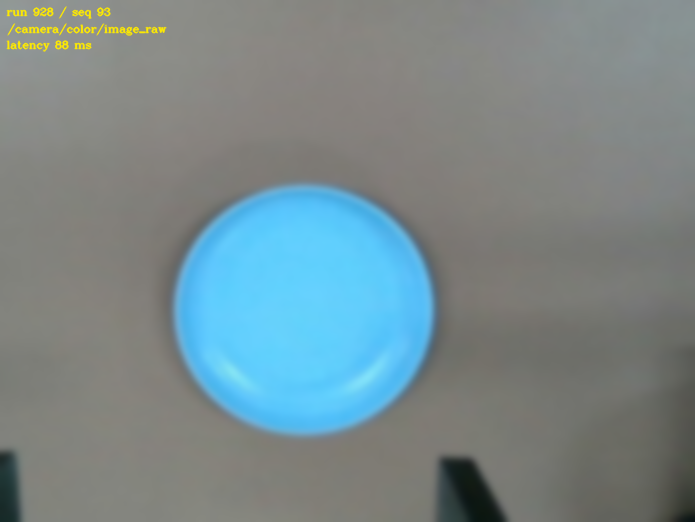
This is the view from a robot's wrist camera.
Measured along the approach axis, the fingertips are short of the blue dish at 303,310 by 16 inches.
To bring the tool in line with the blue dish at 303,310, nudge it right.
